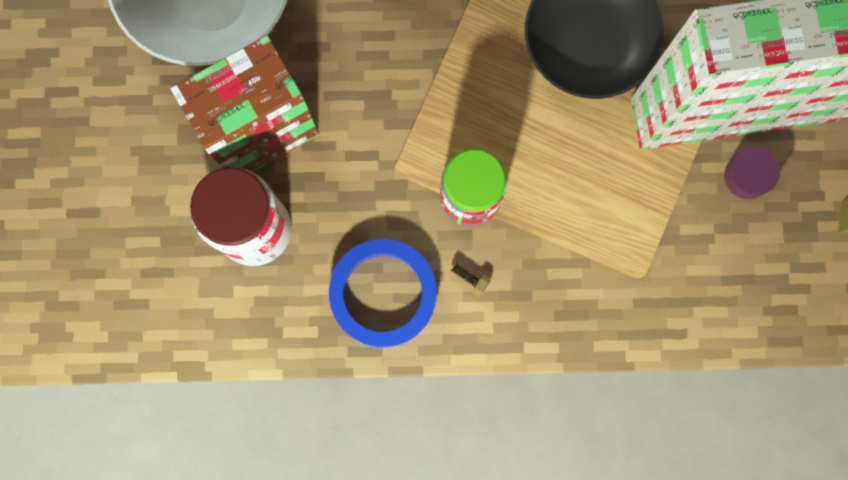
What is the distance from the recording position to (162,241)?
1.115m

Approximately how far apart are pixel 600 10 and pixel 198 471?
1072 mm

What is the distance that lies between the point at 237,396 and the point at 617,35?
986 millimetres

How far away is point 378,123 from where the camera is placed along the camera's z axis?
1.130 meters

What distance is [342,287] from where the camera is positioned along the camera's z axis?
1.085 m

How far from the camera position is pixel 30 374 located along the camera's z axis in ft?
3.604

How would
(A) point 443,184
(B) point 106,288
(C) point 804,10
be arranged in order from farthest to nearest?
(B) point 106,288, (A) point 443,184, (C) point 804,10

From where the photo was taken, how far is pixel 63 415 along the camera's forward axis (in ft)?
6.053

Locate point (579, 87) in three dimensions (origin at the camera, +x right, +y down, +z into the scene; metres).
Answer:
(0.154, -0.151, 1.117)

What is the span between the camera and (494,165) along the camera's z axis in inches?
40.29

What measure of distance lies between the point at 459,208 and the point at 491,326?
13.7 cm

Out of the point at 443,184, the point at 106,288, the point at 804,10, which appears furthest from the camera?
the point at 106,288

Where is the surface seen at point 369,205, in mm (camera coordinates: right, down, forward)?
(-54, -34, 1120)

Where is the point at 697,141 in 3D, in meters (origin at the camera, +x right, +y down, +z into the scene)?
(0.272, -0.098, 1.124)

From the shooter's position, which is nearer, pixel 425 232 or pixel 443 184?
pixel 443 184

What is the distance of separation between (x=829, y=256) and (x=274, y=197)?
21.52 inches

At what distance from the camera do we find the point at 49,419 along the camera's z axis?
1.844 m

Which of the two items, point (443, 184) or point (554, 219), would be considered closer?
point (443, 184)

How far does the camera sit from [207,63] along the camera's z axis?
42.19 inches

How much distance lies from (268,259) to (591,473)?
0.928 metres

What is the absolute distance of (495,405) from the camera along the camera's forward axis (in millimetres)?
1847

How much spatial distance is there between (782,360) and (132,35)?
702mm
